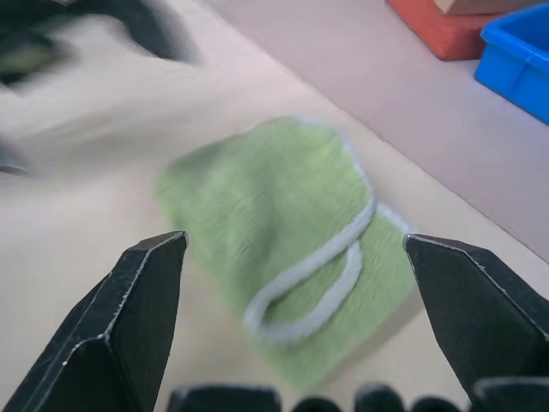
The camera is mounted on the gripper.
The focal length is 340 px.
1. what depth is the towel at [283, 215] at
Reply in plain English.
The camera is separated from the towel at [283, 215] by 26.0 centimetres.
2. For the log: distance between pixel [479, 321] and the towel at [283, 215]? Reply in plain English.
The direct distance between pixel [479, 321] and the towel at [283, 215] works out to 19.4 centimetres.
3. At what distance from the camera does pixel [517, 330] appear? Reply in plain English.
The range from the camera to pixel [517, 330] is 6.1 centimetres.
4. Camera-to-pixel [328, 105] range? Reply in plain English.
Pixel [328, 105] is at a depth of 35.0 centimetres.
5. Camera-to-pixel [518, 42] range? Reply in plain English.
Measured from the camera, pixel [518, 42] is 34.3 centimetres away.
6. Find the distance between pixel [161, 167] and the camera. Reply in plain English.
In this image, the depth of pixel [161, 167] is roughly 28.2 centimetres.
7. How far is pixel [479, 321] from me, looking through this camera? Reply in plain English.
From the viewpoint of this photo, pixel [479, 321] is 7.1 centimetres away.
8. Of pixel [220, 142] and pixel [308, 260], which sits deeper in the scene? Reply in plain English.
From the camera's viewpoint, the farther of pixel [220, 142] and pixel [308, 260] is pixel [220, 142].
